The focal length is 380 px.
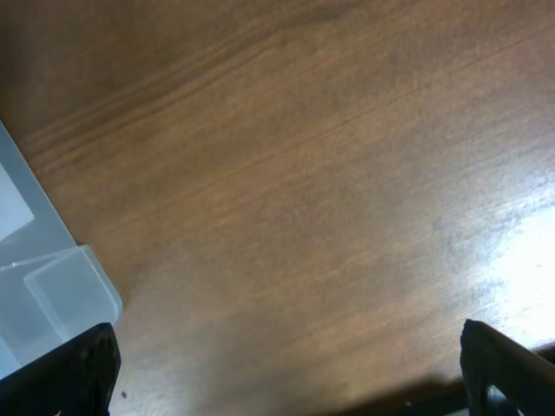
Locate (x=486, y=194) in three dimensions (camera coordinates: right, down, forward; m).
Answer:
(0.162, -0.010, 0.289)

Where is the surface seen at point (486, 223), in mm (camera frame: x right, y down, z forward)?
(165, 12, 293)

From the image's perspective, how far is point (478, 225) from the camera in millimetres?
294

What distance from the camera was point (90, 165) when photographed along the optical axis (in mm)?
320

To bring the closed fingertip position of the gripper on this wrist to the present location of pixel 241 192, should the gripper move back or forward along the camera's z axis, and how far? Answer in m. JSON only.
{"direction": "forward", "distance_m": 0.215}

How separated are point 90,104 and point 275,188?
0.169 meters

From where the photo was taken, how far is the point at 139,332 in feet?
1.131

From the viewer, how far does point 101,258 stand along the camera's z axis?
0.335 meters

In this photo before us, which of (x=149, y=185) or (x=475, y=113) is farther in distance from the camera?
(x=149, y=185)

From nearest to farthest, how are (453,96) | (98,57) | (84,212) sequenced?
(453,96) → (98,57) → (84,212)

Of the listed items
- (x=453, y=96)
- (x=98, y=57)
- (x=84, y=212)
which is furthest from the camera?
(x=84, y=212)

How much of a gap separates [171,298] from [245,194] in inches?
4.60

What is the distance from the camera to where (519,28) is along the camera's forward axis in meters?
0.265

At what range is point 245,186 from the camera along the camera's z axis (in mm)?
309

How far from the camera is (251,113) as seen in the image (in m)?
0.297

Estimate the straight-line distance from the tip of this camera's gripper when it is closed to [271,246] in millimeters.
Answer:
221

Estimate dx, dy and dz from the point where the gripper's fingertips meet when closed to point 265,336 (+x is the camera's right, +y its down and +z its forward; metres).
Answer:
(-0.011, 0.079, 0.237)

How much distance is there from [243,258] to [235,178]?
6.8 centimetres

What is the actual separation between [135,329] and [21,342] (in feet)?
0.387

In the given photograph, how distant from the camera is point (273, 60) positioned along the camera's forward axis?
0.288m

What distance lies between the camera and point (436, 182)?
291mm

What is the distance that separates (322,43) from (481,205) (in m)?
0.176

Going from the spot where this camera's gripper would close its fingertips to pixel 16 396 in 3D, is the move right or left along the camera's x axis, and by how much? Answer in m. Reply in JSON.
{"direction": "left", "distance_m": 0.044}

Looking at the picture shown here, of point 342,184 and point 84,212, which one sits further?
point 84,212

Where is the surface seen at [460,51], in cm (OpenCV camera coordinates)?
(13.5, -11.5, 27.2)

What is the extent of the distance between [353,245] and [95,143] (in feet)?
0.761

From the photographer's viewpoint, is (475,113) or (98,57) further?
(98,57)
